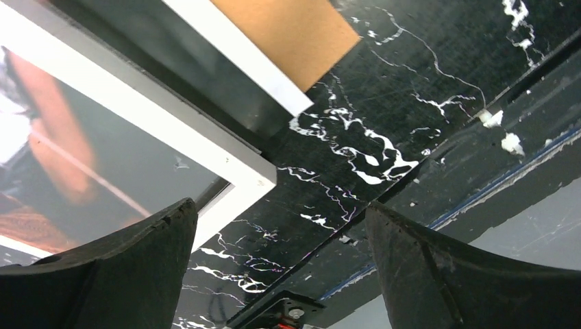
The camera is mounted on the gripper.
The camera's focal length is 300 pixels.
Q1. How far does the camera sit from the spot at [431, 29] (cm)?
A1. Around 17 cm.

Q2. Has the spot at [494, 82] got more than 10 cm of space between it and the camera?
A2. yes

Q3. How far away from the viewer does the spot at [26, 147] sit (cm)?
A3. It's roughly 21 cm from the lens.

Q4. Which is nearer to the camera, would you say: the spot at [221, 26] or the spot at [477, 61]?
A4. The spot at [221, 26], I think.

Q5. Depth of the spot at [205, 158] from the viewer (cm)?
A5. The camera is 19 cm from the spot at [205, 158].

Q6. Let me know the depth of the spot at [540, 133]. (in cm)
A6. 23 cm.

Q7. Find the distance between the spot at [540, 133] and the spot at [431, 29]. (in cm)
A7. Approximately 14 cm.

